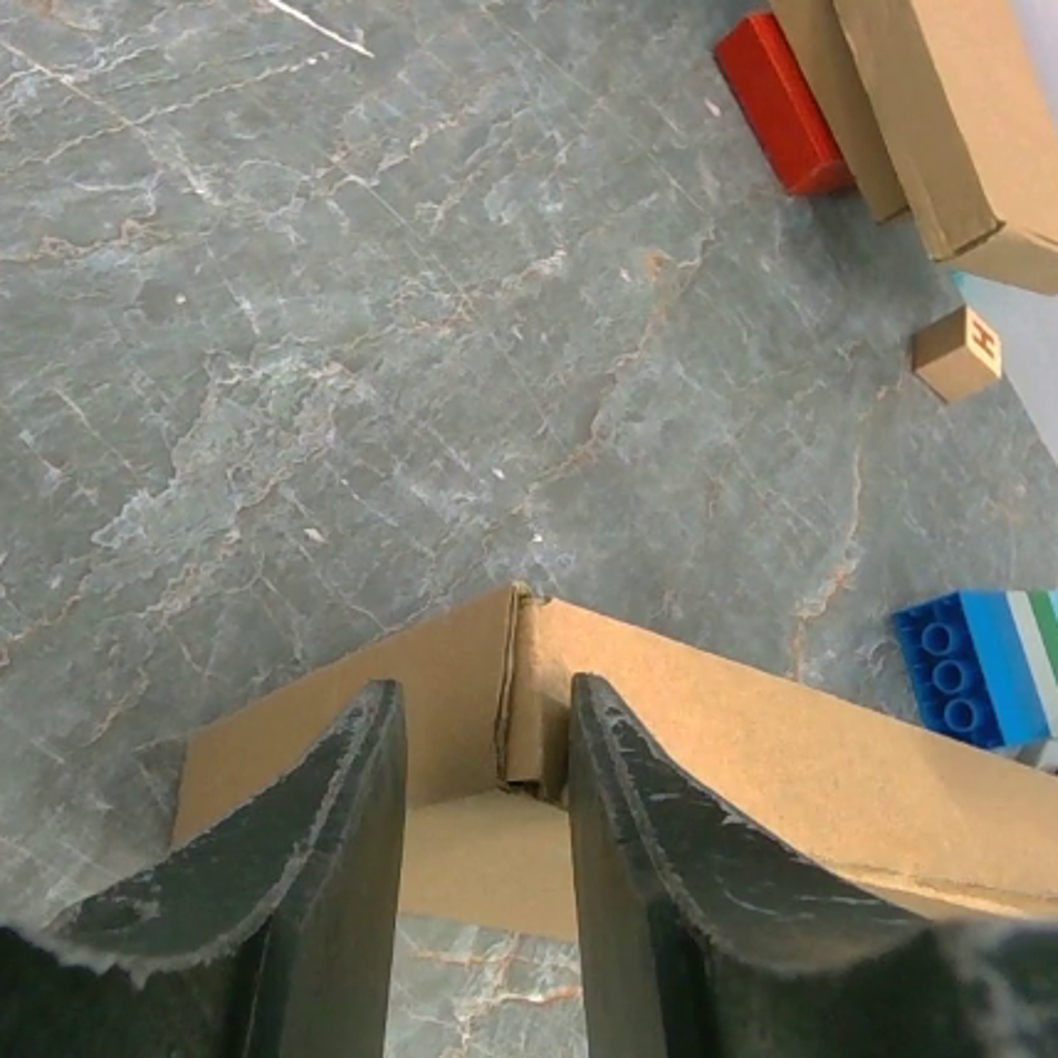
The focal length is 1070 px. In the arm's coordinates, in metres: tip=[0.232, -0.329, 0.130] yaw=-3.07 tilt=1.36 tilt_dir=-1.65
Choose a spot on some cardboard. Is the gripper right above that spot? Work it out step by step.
Cardboard: at (935, 38)
Spot straight below the gripper: (482, 704)
Offset right in the image ≈ 0.264 m
Offset up in the image ≈ 0.357 m
Image right, in the arm's axes = (cos(yaw), sin(yaw)) = (cos(-3.07), sin(-3.07)) = (-0.997, -0.072)
Image up, in the arm's axes = (-sin(yaw), cos(yaw)) = (0.072, -0.997)
Move = offset right × image right + offset up × image up = 0.264 × (-0.997, -0.072) + 0.357 × (0.072, -0.997) = (-0.238, -0.375) m
New position = tip + move = (0.232, -0.329) + (-0.238, -0.375) = (-0.006, -0.704) m
Distance to move = √((-0.238)² + (-0.375)²) = 0.444 m
Lined up (within 0.02 m)? 0.444 ≥ 0.02, so no
